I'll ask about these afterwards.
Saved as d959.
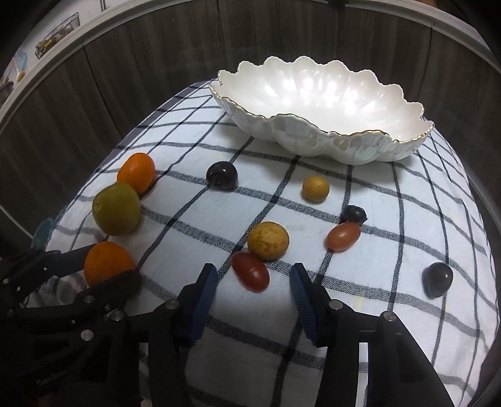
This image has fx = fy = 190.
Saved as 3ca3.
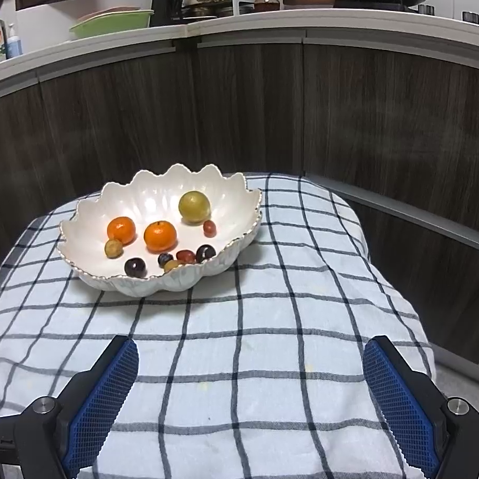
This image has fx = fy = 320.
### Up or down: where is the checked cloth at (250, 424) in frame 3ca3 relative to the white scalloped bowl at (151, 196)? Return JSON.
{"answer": "down"}

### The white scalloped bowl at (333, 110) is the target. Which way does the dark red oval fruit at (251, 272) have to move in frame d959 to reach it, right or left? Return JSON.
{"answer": "right"}

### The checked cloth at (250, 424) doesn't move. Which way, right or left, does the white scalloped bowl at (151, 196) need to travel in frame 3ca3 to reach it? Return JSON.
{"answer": "right"}

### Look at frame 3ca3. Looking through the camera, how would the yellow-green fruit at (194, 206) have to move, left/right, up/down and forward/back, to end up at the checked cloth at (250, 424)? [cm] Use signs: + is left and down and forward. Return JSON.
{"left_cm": -8.3, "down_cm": 20.7, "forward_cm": -23.3}

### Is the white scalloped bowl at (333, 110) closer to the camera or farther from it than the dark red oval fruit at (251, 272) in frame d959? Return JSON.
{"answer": "farther"}

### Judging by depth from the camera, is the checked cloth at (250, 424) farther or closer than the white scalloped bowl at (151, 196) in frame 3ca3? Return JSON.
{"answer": "closer"}

